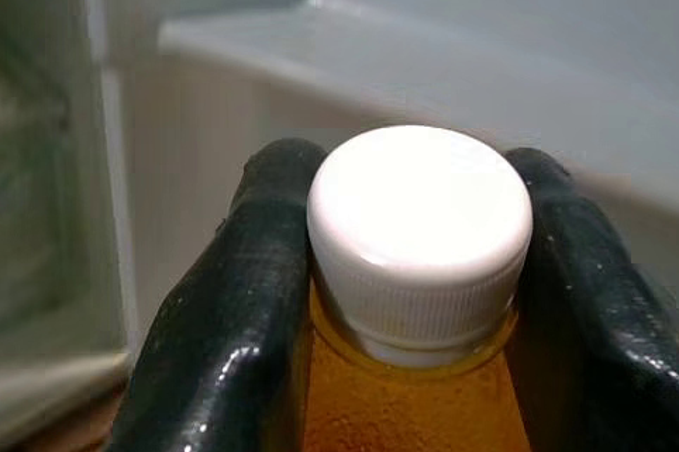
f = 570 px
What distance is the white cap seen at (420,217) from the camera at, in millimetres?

69 millimetres.

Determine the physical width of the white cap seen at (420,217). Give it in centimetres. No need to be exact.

3 centimetres.

